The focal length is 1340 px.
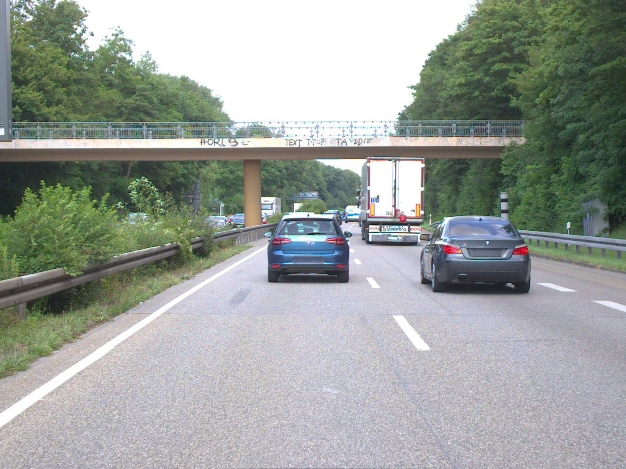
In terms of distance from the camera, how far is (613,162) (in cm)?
5258

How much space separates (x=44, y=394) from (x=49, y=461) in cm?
299

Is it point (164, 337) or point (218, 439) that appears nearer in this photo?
point (218, 439)

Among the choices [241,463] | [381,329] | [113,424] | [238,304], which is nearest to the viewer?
[241,463]

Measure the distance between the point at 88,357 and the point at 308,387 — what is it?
3.17 metres

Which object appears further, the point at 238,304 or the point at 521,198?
the point at 521,198

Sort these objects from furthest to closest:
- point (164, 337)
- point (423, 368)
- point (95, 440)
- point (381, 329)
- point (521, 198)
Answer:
point (521, 198) > point (381, 329) > point (164, 337) > point (423, 368) > point (95, 440)

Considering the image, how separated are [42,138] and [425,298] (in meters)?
59.3

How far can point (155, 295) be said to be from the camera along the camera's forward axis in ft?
75.2

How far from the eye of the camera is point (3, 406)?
10.4 metres

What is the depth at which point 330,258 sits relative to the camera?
2687 centimetres

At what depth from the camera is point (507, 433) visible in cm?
940

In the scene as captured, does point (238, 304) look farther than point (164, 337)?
Yes

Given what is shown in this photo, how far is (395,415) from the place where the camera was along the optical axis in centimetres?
1012

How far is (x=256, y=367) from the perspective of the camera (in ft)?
43.0

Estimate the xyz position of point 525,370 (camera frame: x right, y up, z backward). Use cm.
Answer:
(207, -132, -1308)

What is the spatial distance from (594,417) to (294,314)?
9.87 m

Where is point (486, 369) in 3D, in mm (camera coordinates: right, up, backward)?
(1703, -1319, -13148)

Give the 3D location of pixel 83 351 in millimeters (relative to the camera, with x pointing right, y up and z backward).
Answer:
(-2477, -1258, -14438)

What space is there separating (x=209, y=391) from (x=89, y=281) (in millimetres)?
8075

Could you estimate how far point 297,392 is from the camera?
11418 millimetres

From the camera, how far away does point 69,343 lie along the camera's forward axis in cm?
1464

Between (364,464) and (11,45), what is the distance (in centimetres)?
1003
